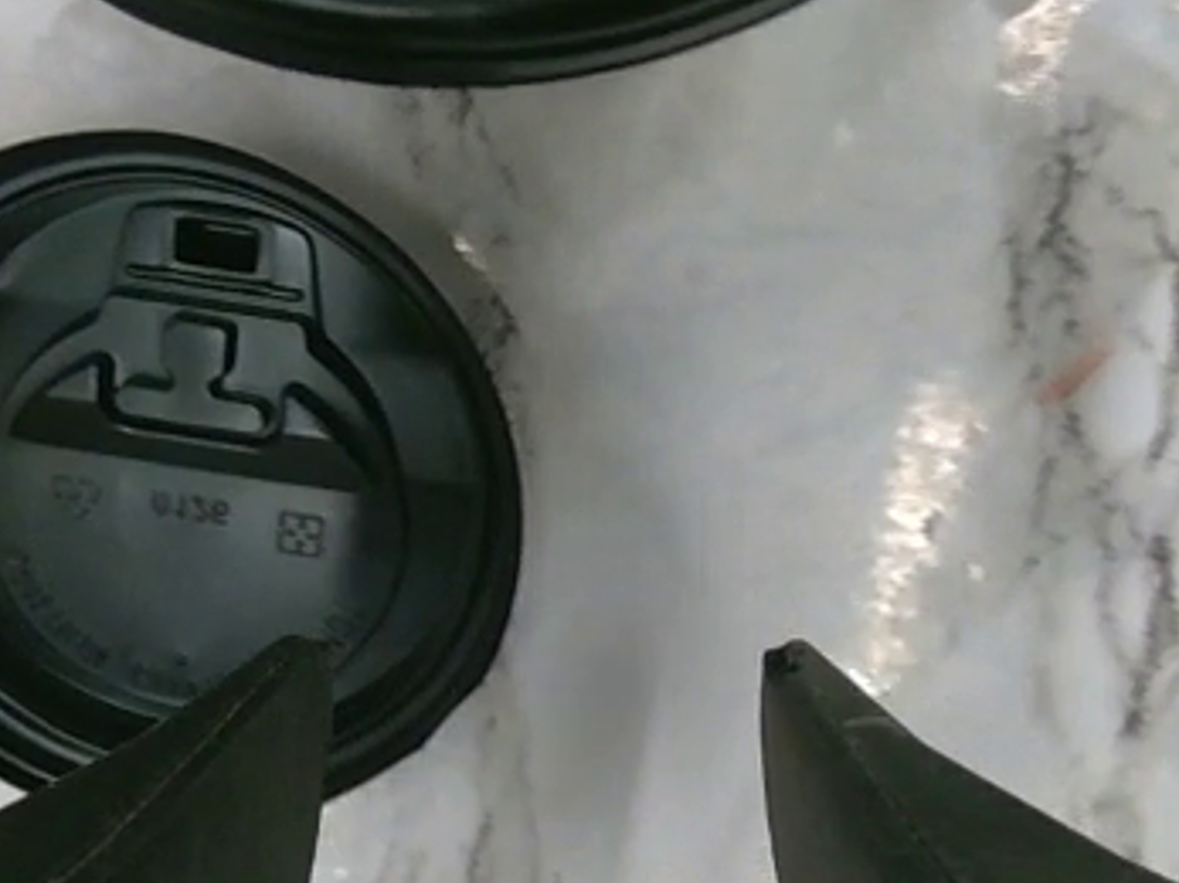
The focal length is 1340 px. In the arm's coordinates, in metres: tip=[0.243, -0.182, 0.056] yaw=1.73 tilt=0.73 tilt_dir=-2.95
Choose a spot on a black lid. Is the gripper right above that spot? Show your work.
Black lid: pixel (141, 422)
Spot straight below the gripper: (564, 596)
Gap right in the picture ~ -0.056 m
Gap up in the picture ~ 0.026 m
Picture right, in the arm's axes = (cos(yaw), sin(yaw)) = (cos(1.73), sin(1.73)) = (-0.159, 0.987)
Picture up, in the arm's axes = (-sin(yaw), cos(yaw)) = (-0.987, -0.159)
Move = gap right * picture right + gap up * picture up = -0.056 * (-0.159, 0.987) + 0.026 * (-0.987, -0.159) = (-0.017, -0.059) m
New position = tip + move = (0.243, -0.182) + (-0.017, -0.059) = (0.226, -0.241) m
Distance to move = sqrt((-0.017)**2 + (-0.059)**2) = 0.061 m
Lined up (within 0.02 m)? 0.061 >= 0.02, so no
